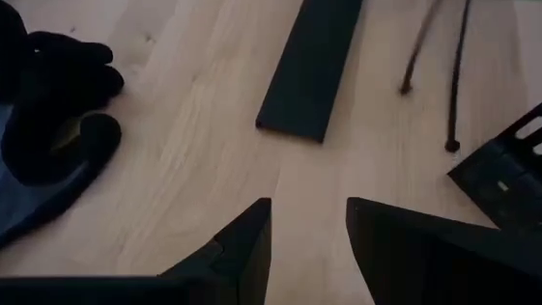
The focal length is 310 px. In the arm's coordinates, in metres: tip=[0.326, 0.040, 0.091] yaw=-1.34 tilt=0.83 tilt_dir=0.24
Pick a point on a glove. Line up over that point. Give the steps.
Glove: at (31, 125)
Spot straight below the gripper: (303, 256)
Gap right in the picture ≈ -0.166 m
Gap up in the picture ≈ 0.072 m
Picture right, in the arm's axes = (cos(yaw), sin(yaw)) = (cos(-1.34), sin(-1.34)) = (0.229, -0.973)
Picture up, in the arm's axes = (-sin(yaw), cos(yaw)) = (0.973, 0.229)
Move = gap right × picture right + gap up × picture up = -0.166 × (0.229, -0.973) + 0.072 × (0.973, 0.229) = (0.032, 0.178) m
Target = tip + move = (0.326, 0.040) + (0.032, 0.178) = (0.358, 0.218) m
Length of the move = √(0.032² + 0.178²) = 0.181 m
Lined up to begin with (within 0.02 m)? 0.181 ≥ 0.02, so no
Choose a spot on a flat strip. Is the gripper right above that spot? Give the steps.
Flat strip: at (311, 58)
Spot straight below the gripper: (303, 256)
Gap right in the picture ≈ 0.011 m
Gap up in the picture ≈ 0.152 m
Picture right, in the arm's axes = (cos(yaw), sin(yaw)) = (cos(-1.34), sin(-1.34)) = (0.229, -0.973)
Picture up, in the arm's axes = (-sin(yaw), cos(yaw)) = (0.973, 0.229)
Move = gap right × picture right + gap up × picture up = 0.011 × (0.229, -0.973) + 0.152 × (0.973, 0.229) = (0.150, 0.024) m
Target = tip + move = (0.326, 0.040) + (0.150, 0.024) = (0.476, 0.064) m
Length of the move = √(0.150² + 0.024²) = 0.152 m
Lined up (within 0.02 m)? 0.152 ≥ 0.02, so no
